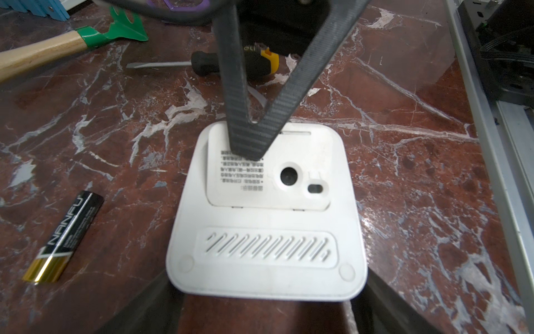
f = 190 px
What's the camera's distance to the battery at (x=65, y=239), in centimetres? The battery at (x=65, y=239) sits about 10.8 cm away.
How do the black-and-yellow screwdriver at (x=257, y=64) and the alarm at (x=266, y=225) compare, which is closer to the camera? The alarm, I think.
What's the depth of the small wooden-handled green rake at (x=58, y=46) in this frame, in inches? Its depth is about 7.7 in.
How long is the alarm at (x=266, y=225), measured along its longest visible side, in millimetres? close to 80 mm
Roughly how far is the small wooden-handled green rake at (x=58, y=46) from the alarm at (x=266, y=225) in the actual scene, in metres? Looks like 0.284 m.
